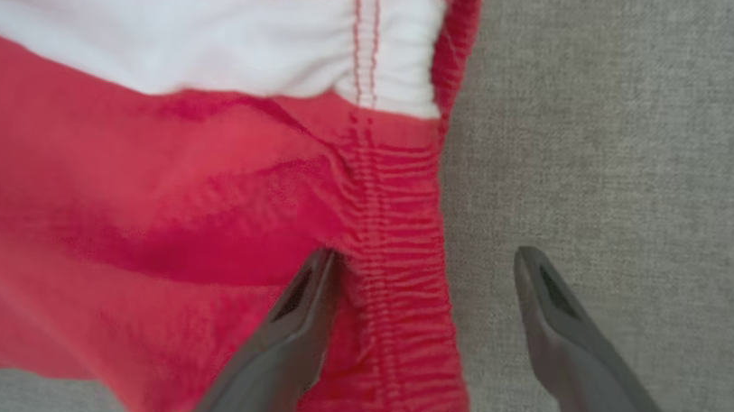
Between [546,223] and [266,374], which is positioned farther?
[546,223]

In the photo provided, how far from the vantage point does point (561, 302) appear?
0.270 ft

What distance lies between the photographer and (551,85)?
103mm

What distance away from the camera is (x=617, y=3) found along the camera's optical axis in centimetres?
9.7

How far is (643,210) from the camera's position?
96 millimetres

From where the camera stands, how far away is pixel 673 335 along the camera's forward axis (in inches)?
3.77

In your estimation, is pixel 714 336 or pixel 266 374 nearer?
pixel 266 374

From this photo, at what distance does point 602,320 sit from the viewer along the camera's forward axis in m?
0.101

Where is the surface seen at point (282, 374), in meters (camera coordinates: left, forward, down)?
(0.013, 0.073, 0.027)

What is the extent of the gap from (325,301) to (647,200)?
0.252 feet

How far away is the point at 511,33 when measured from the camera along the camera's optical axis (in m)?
0.106

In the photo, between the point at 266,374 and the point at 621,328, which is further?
the point at 621,328

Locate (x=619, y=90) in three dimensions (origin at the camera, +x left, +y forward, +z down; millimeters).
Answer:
(-59, 97, -28)

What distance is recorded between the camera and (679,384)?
9.6 centimetres

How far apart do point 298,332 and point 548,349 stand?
0.146 ft

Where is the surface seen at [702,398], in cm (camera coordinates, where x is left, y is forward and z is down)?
(-8.1, 9.5, 4.7)

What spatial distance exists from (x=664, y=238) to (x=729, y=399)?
0.141 feet

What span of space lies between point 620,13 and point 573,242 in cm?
5.6

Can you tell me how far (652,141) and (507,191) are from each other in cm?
3.6

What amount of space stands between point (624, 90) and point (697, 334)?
0.201 ft

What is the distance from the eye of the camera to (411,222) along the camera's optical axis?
88 mm
